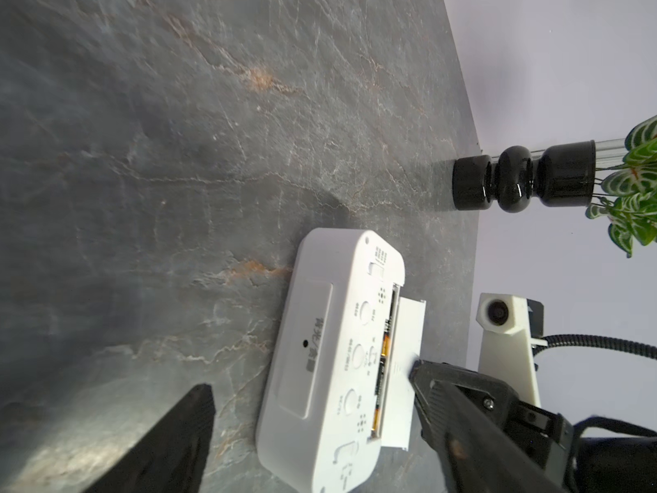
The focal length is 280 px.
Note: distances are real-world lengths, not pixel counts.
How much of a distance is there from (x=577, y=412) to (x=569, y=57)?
0.641m

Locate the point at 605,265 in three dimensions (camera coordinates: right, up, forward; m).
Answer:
(0.593, -0.037, 0.623)

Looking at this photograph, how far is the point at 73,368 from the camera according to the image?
0.304ft

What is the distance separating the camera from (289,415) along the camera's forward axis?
0.149m

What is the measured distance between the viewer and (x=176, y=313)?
12.1cm

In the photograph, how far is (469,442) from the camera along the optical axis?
0.248 feet

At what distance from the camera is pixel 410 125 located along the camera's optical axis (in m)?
0.335

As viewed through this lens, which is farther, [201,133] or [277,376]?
[277,376]

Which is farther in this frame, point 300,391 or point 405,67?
point 405,67

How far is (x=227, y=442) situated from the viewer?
14.4cm

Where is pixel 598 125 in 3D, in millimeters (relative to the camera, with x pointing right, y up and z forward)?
(601, 253, 644)

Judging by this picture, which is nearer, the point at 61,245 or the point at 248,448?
the point at 61,245

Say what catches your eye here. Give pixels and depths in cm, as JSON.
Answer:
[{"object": "thin white cover strip", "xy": [404, 385], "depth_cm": 19.4}]

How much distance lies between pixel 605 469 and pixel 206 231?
0.966ft

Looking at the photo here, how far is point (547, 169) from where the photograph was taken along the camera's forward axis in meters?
0.429

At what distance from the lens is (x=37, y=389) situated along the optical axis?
86 mm

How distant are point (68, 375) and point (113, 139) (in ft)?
0.263

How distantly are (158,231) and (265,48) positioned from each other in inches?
4.50
